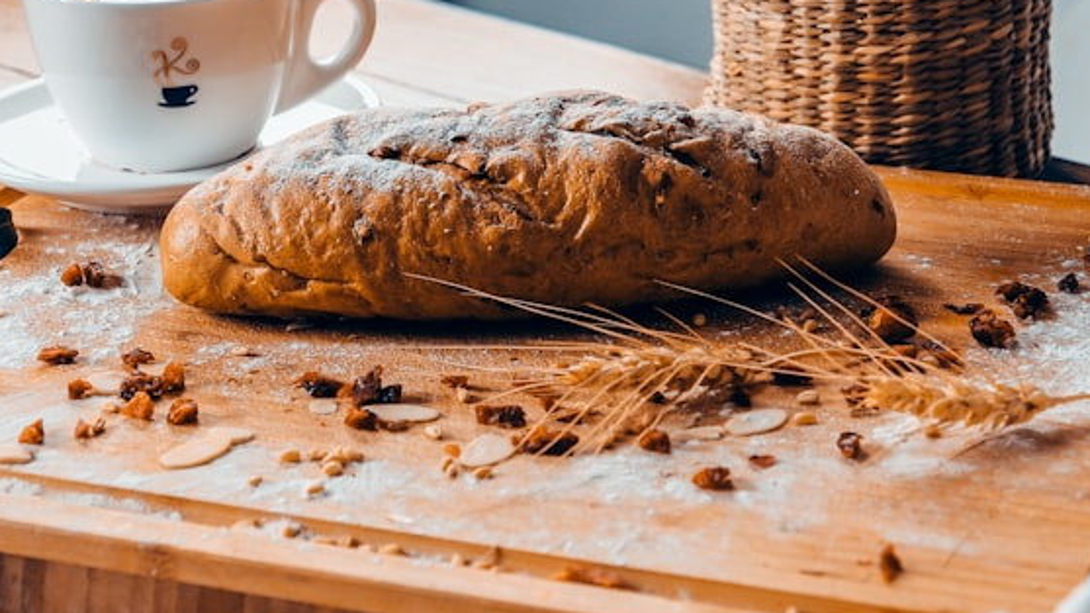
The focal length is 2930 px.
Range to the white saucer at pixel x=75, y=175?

Around 105.3 centimetres

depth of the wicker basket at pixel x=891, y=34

Around 105.0 centimetres

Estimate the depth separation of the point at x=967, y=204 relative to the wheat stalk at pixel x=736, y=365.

Around 14.4 centimetres

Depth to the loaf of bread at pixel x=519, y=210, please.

Around 93.6 centimetres

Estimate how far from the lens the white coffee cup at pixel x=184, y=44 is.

Around 102.5 centimetres

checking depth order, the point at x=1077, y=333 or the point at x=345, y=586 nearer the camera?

The point at x=345, y=586

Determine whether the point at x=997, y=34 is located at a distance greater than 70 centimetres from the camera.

Yes

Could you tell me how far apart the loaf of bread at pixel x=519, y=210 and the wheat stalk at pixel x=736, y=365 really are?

Around 9.3 centimetres

